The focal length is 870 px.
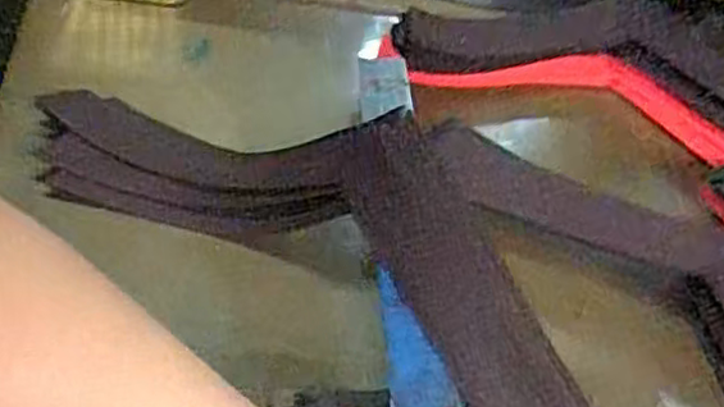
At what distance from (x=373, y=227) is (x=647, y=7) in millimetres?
277

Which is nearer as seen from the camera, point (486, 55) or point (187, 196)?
point (187, 196)

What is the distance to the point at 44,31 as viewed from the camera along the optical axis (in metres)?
0.584

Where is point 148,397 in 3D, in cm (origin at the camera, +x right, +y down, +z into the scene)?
(-6.4, 5.8, 25.6)

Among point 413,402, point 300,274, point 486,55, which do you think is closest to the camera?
point 413,402

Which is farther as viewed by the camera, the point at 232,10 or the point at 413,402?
the point at 232,10

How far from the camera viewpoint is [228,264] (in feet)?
1.527

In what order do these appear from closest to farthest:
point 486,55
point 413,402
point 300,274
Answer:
1. point 413,402
2. point 300,274
3. point 486,55

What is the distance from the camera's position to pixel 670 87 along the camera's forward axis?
60.6cm

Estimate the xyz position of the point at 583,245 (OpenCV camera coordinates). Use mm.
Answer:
(122, 23, 504)

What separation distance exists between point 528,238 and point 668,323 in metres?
0.084

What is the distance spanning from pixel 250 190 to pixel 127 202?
69 mm

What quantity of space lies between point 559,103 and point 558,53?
0.038 m

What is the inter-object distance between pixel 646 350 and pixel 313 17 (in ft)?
0.957

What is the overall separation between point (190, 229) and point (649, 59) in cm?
33.6

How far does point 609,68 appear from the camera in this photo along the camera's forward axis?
1.982 ft

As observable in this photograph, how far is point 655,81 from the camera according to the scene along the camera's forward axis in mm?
607

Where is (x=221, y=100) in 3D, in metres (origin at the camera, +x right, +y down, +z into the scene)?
(-0.095, -0.069, 0.572)

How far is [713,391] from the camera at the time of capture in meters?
0.472

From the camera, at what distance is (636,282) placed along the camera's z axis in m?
0.498

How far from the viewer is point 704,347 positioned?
19.07 inches

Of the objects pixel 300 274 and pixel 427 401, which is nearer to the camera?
pixel 427 401

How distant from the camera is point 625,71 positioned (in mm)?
606
